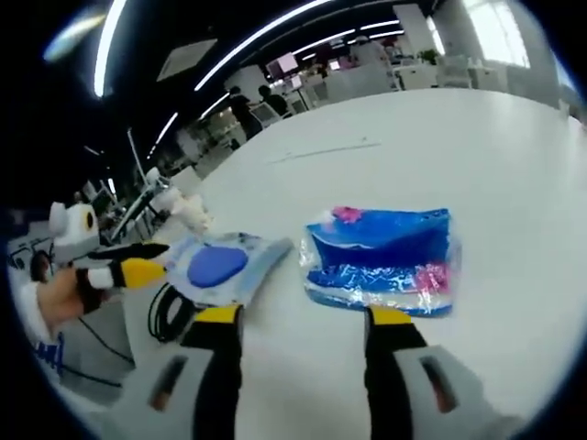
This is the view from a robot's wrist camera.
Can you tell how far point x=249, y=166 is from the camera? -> about 569 mm
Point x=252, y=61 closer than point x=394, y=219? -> no
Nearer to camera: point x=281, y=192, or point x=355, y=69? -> point x=281, y=192
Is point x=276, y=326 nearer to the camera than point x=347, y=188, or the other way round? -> point x=276, y=326
